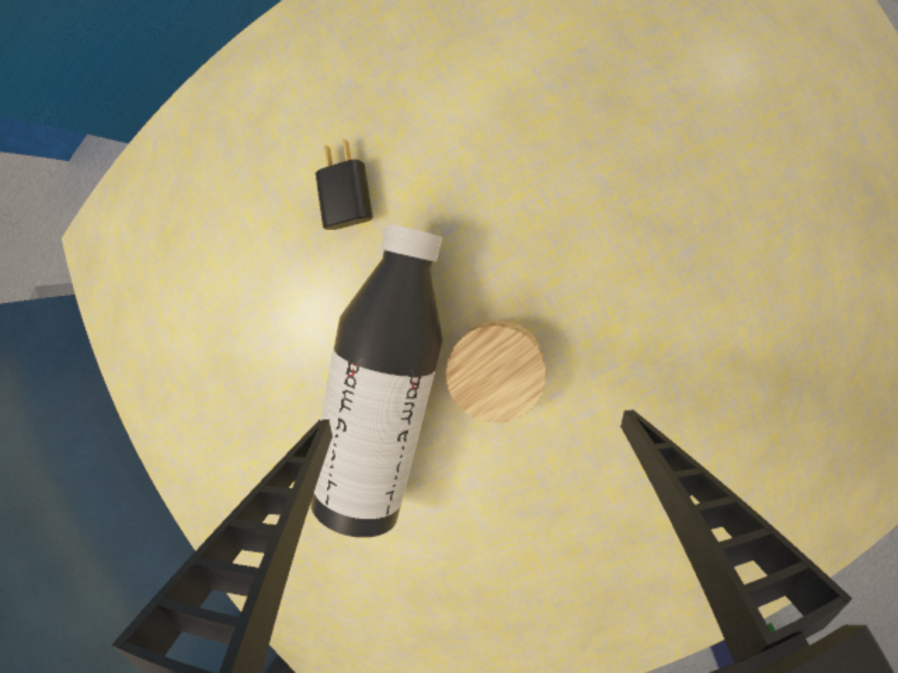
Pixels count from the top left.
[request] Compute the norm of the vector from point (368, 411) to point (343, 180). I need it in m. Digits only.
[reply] 0.13
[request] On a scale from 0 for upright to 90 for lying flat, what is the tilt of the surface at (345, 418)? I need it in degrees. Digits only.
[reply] 78
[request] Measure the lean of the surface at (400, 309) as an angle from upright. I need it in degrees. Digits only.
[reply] 58
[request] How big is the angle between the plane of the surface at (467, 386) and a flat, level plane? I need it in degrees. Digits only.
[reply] 0
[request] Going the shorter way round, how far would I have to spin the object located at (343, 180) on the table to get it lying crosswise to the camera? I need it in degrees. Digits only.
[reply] 80
